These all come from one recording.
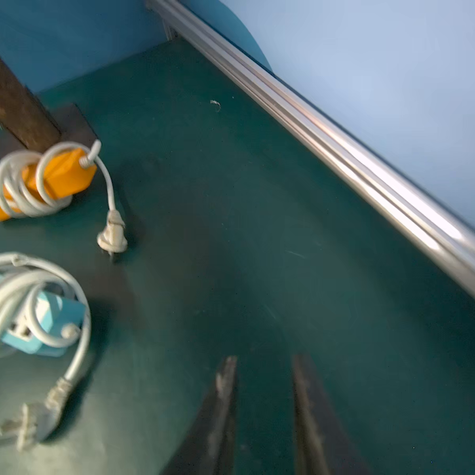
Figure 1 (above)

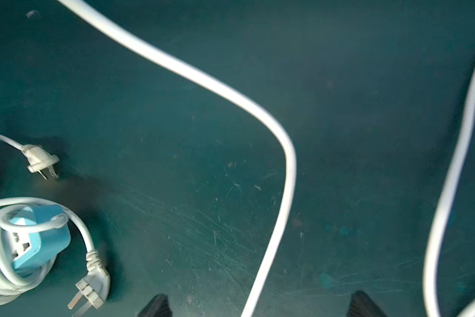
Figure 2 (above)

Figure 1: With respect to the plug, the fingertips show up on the right side of the frame.
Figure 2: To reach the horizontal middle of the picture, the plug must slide right.
